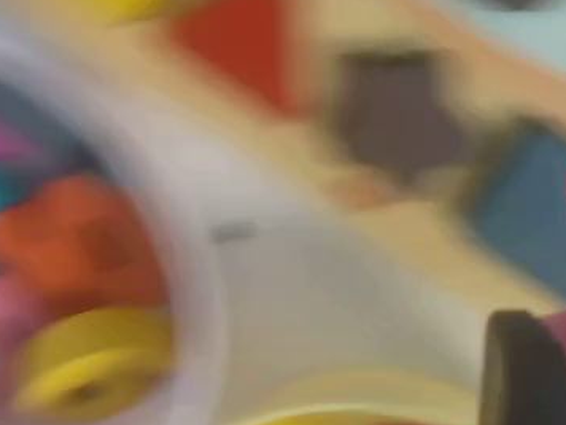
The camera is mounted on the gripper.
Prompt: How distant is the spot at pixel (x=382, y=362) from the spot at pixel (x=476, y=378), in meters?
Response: 0.023

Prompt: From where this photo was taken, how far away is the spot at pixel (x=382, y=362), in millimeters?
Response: 242

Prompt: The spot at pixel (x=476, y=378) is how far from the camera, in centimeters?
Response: 23.8

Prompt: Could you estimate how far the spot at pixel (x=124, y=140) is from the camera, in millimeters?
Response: 228

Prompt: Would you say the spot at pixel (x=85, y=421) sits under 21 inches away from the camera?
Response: Yes.

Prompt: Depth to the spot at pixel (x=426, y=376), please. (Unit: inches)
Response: 9.4

